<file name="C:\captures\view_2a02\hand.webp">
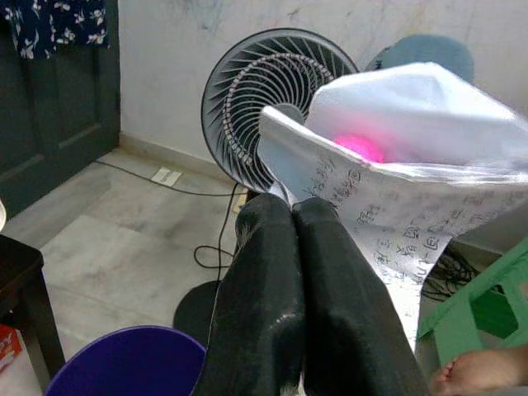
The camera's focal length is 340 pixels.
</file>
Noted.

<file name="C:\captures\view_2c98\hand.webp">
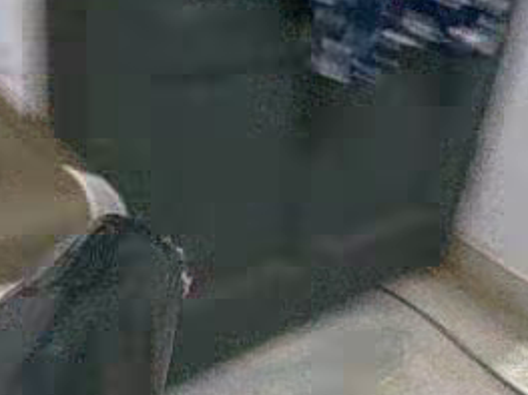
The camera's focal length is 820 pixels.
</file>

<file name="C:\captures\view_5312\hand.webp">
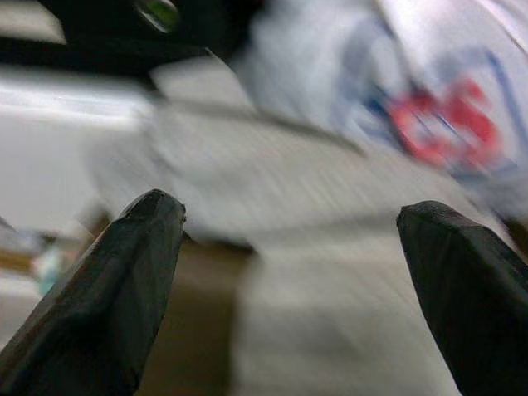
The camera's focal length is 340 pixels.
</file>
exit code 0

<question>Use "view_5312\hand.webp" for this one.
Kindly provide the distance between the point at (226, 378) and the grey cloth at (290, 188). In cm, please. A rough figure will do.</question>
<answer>about 11 cm</answer>
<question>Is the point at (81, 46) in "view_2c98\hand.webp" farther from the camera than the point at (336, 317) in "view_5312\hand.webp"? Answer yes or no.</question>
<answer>yes</answer>
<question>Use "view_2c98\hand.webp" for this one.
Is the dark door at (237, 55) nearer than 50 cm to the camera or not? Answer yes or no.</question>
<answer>no</answer>
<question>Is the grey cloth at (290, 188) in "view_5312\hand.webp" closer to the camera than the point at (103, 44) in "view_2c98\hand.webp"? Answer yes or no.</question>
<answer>yes</answer>
